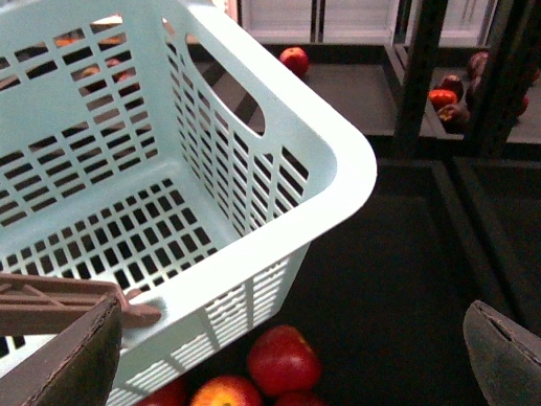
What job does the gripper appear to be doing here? Handling the basket near the fruit
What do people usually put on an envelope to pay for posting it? A postage stamp
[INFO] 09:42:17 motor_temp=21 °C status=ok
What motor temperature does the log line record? The log line records a motor temperature of 21 °C.
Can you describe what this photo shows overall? A pale, slotted plastic basket fills the left side, tilted above a dark surface with some red, rounded fruit on it. More red fruit and dark items sit in black trays or compartments in the background. Parts of the gripper show at the lower edges.
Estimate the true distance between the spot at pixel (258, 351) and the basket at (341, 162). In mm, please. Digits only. 274
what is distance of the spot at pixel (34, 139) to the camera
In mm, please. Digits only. 345
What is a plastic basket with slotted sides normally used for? Holding or carrying things
